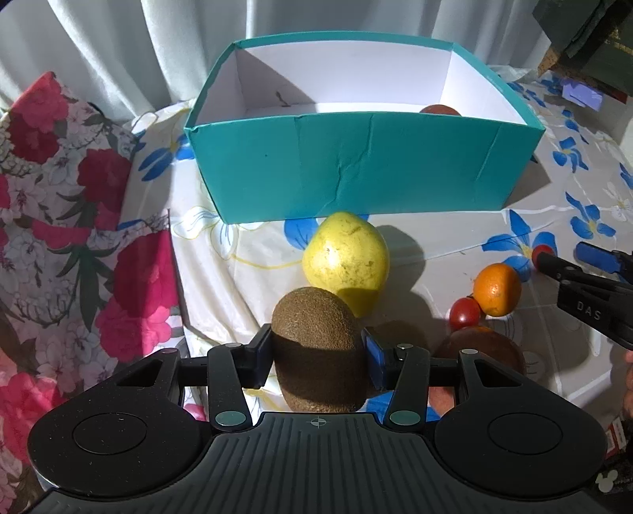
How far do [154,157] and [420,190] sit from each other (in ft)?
1.06

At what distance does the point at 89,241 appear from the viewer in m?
0.24

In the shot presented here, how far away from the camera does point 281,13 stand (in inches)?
12.46

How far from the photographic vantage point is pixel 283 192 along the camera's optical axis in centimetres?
23.5

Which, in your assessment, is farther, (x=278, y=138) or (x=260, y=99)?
(x=260, y=99)

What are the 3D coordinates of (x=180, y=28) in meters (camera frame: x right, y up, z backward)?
(-0.188, 0.321, -0.280)

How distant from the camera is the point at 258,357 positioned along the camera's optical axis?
0.11 m

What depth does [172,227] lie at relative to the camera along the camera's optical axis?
0.877ft

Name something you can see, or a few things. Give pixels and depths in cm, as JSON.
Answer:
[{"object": "kiwi", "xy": [319, 348], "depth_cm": 12.2}, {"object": "box", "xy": [356, 166], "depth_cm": 21.3}, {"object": "pear", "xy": [346, 257], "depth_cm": 18.0}]

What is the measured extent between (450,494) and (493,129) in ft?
0.75

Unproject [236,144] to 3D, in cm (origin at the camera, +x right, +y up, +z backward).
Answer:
(-5.5, 8.1, -18.8)

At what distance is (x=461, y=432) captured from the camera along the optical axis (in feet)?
0.17

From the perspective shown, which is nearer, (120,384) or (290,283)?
(120,384)

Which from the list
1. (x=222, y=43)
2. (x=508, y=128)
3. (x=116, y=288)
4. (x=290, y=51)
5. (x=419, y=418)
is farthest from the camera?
(x=222, y=43)

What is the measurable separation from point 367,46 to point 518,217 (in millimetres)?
270

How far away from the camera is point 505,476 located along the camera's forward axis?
0.04 meters

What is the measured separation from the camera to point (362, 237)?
18.6 cm

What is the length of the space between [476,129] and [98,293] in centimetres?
36.0
